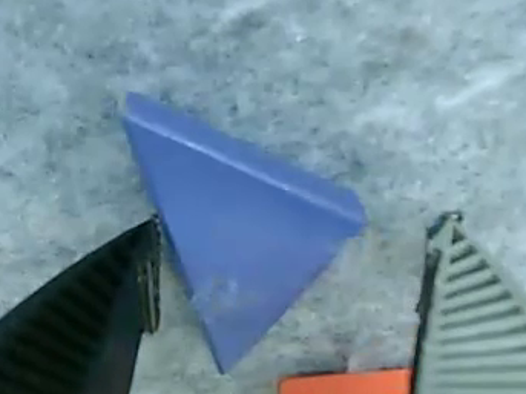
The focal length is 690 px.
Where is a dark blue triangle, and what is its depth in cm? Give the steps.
Pixel: (253, 224)
Endpoints: (169, 235), (314, 176)
Apparent size = √((314 − 169)² + (235 − 176)²) = 157 px
Real size ≈ 2.7 cm
Distance = focal length × real size ÷ apparent size = 690 × 2.7 ÷ 157 = 11.9 cm
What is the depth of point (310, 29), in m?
0.107
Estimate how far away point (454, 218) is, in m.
0.123
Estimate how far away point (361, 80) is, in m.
0.112
